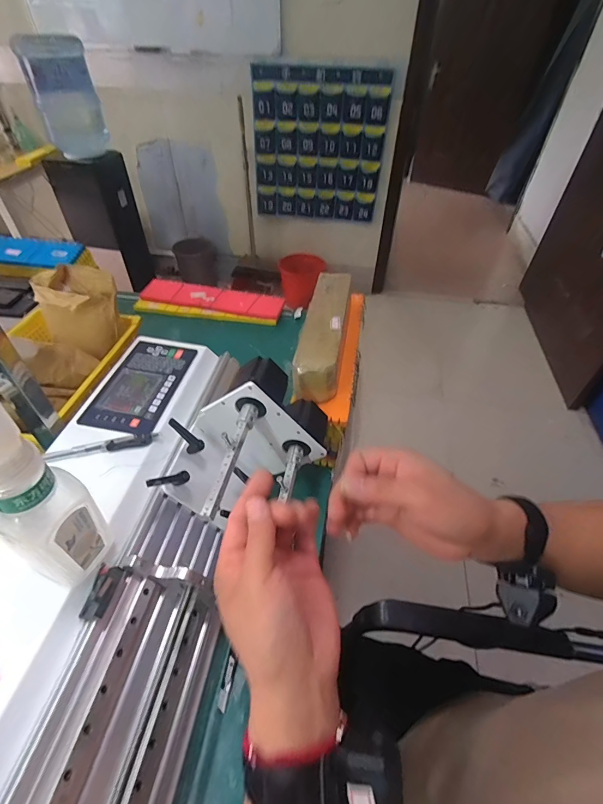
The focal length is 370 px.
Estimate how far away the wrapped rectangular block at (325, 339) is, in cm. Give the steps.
Opposite edges: (328, 272), (310, 400)
True size ≈ 20.9 cm
Size in pixels = sqrt((328 - 310)^2 + (400 - 272)^2) = 129 px
Depth = focal length * true size / size in pixels = 370 * 20.9 / 129 = 59.9 cm
